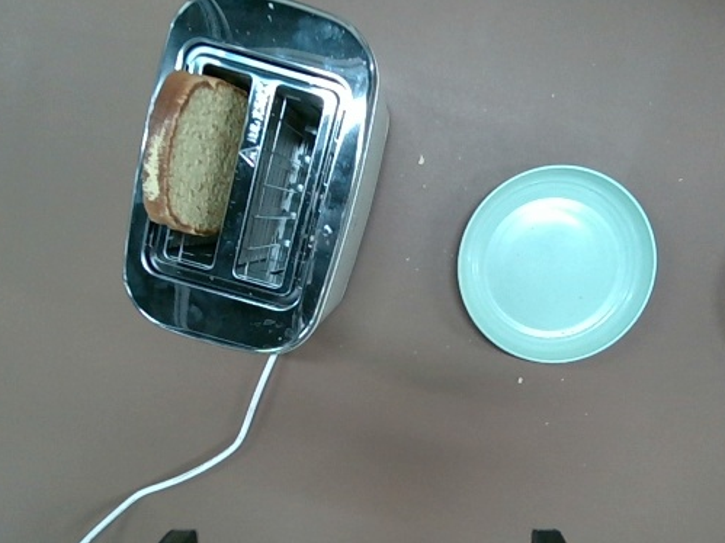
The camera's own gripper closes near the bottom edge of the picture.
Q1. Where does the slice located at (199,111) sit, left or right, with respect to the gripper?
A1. For the slice located at (199,111), it's left.

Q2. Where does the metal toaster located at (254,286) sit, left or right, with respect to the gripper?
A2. For the metal toaster located at (254,286), it's left.

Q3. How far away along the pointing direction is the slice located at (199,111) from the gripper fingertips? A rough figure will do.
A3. Roughly 22 cm.

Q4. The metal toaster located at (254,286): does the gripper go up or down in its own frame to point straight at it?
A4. It's up.

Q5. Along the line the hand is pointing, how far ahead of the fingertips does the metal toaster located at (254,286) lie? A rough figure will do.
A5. 26 cm or so.

